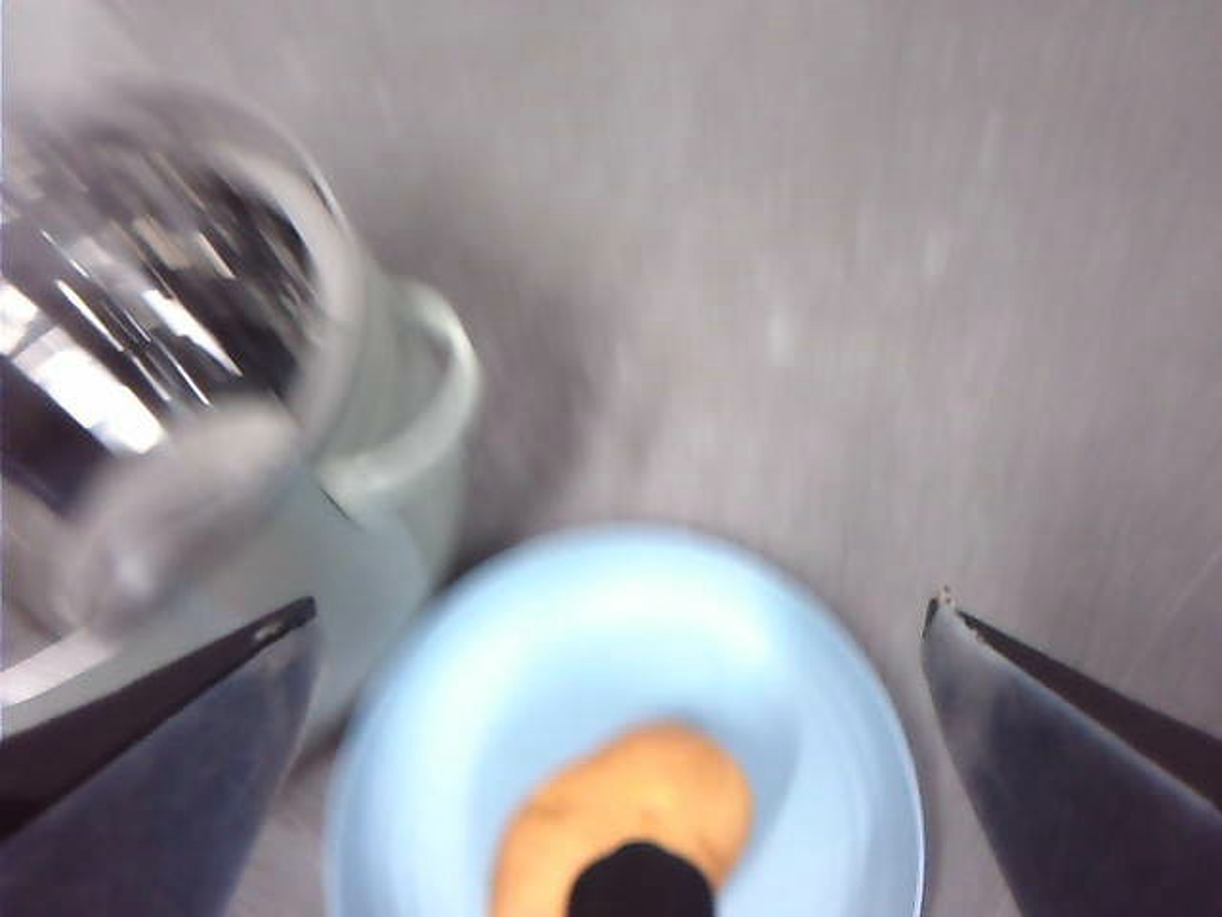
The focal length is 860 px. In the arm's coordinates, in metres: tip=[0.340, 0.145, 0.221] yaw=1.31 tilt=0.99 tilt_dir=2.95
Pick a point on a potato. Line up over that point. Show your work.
Potato: at (640, 805)
Going straight down, the gripper lands at: (665, 830)
Gap right in the image ≈ -0.007 m
Gap up in the image ≈ 0.006 m
Image right, in the arm's axes = (cos(yaw), sin(yaw)) = (cos(1.31), sin(1.31)) = (0.258, 0.966)
Image up, in the arm's axes = (-sin(yaw), cos(yaw)) = (-0.966, 0.258)
Move = gap right * image right + gap up * image up = -0.007 * (0.258, 0.966) + 0.006 * (-0.966, 0.258) = (-0.008, -0.005) m
New position = tip + move = (0.340, 0.145) + (-0.008, -0.005) = (0.332, 0.140) m
Distance to move = sqrt((-0.008)^2 + (-0.005)^2) = 0.009 m
Lined up before the move (within 0.02 m)? 0.009 < 0.02, so yes
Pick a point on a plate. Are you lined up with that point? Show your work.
Plate: at (631, 633)
Going straight down, the gripper lands at: (665, 830)
Gap right in the image ≈ -0.014 m
Gap up in the image ≈ 0.081 m
Image right, in the arm's axes = (cos(yaw), sin(yaw)) = (cos(1.31), sin(1.31)) = (0.258, 0.966)
Image up, in the arm's axes = (-sin(yaw), cos(yaw)) = (-0.966, 0.258)
Move = gap right * image right + gap up * image up = -0.014 * (0.258, 0.966) + 0.081 * (-0.966, 0.258) = (-0.082, 0.007) m
New position = tip + move = (0.340, 0.145) + (-0.082, 0.007) = (0.258, 0.152) m
Distance to move = sqrt((-0.082)^2 + 0.007^2) = 0.082 m
Lined up (within 0.02 m)? 0.082 >= 0.02, so no
